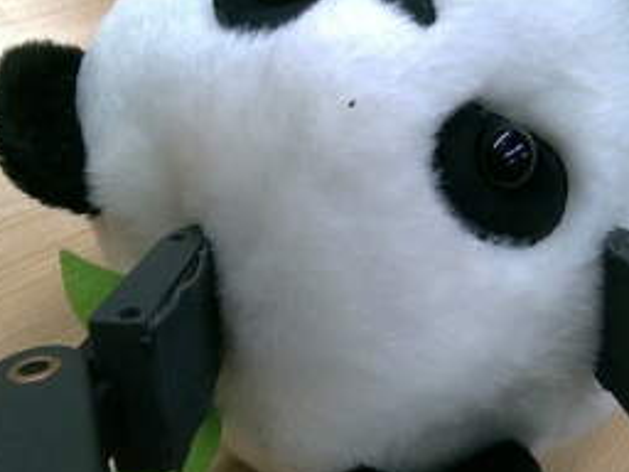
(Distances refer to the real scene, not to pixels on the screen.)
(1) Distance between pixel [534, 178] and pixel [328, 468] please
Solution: about 0.065 m
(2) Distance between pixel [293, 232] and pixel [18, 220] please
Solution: about 0.116 m
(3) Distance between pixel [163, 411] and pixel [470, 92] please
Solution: about 0.069 m
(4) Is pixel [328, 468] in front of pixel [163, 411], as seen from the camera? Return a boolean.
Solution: false
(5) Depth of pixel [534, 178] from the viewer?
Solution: about 0.091 m
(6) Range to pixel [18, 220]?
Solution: about 0.169 m
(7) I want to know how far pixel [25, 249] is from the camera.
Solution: about 0.162 m
